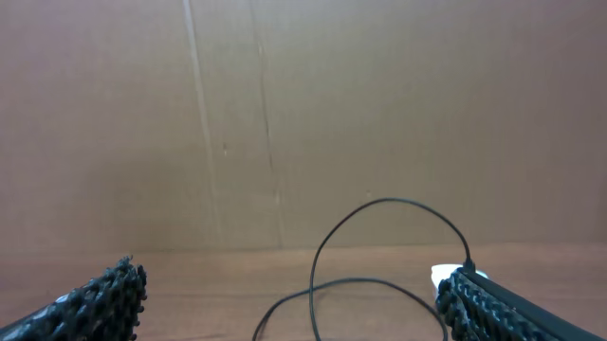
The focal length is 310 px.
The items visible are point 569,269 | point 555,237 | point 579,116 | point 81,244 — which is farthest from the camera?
point 81,244

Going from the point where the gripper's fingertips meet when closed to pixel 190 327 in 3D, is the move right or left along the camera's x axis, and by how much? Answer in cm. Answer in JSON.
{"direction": "left", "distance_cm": 16.7}

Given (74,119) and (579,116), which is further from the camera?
(74,119)

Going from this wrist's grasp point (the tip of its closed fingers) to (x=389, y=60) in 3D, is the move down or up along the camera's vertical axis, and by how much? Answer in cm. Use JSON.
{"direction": "up", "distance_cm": 23.8}

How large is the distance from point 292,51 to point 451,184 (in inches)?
15.89

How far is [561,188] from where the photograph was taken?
56.2 cm

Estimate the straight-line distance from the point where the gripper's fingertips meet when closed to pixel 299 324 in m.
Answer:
0.394

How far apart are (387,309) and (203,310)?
0.289 metres

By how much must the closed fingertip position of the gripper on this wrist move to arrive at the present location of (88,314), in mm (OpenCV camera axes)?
(-47, -2, -26)

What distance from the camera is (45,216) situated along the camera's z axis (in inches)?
30.65

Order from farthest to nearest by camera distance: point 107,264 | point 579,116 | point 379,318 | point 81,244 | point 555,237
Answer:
point 81,244, point 107,264, point 555,237, point 579,116, point 379,318

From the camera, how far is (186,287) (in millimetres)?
570

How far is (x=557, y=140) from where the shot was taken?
0.549m

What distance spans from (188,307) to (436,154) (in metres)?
0.524

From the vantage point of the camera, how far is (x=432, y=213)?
612 millimetres

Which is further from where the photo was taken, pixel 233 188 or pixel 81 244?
pixel 81 244

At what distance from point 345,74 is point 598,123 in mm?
448

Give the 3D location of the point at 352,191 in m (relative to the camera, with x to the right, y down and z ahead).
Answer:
(0.106, 0.047, 0.632)

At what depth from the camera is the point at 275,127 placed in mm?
635

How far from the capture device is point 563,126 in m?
0.542

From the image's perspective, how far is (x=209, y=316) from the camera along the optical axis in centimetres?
47.9

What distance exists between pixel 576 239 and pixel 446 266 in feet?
0.965

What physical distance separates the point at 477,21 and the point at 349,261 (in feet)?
1.609

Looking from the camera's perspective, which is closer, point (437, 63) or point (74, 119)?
point (437, 63)

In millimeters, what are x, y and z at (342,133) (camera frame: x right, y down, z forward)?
(84, -71, 613)

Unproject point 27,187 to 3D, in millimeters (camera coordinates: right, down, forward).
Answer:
(-690, 46, 771)

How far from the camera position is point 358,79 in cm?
58.9
